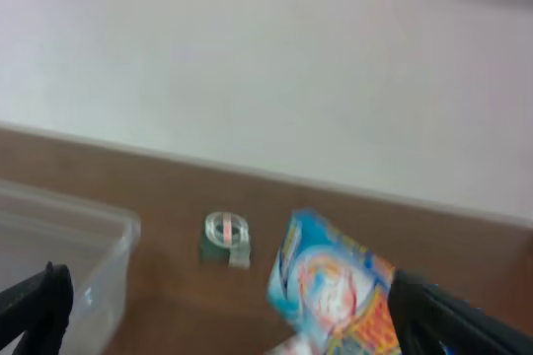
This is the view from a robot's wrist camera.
Distance, please: fingertips to the packet located at (x=330, y=276). Measure in mm.

I'd put it at 211 millimetres.

